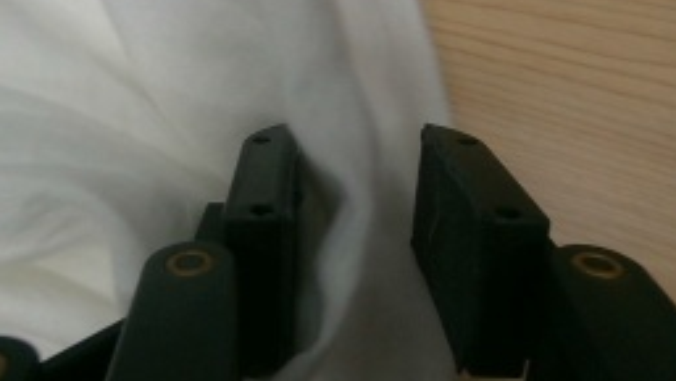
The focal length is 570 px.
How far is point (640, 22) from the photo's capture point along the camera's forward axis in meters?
0.134

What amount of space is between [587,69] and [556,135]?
0.058 feet

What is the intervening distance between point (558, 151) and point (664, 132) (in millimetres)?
22

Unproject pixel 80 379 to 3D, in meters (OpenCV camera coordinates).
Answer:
(-0.029, 0.021, 0.063)

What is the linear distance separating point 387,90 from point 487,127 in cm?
2.6

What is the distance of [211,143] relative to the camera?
12.4 cm

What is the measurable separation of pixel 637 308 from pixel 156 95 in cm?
10.3

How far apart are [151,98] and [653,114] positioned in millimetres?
112

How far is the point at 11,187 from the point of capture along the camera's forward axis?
121 millimetres

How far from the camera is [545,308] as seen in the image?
72mm

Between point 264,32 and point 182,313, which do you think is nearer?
point 182,313

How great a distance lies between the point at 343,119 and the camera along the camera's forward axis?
0.118m

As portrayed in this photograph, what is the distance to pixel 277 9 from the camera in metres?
0.134

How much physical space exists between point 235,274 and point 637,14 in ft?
0.381

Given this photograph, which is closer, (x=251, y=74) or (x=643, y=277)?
(x=643, y=277)

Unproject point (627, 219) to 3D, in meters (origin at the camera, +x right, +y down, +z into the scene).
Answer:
(0.059, 0.006, 0.122)

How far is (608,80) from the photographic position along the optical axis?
130 mm

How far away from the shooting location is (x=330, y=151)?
0.114 metres

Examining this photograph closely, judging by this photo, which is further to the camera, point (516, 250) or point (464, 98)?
point (464, 98)

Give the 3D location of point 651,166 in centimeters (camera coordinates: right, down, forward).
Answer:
(6.6, -0.5, 12.4)

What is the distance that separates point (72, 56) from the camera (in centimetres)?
13.6
